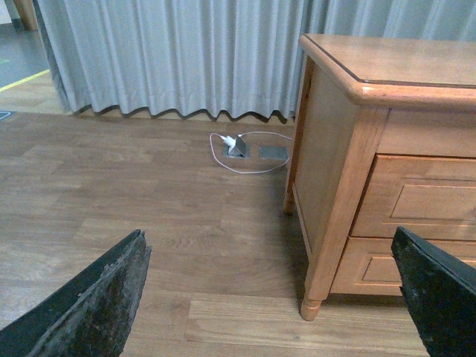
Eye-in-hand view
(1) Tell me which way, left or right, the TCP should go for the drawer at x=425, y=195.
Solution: Right
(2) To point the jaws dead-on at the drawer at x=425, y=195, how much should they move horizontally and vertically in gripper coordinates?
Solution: Right by 26.7 cm, down by 16.2 cm
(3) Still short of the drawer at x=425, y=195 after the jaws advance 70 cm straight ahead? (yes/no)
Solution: No
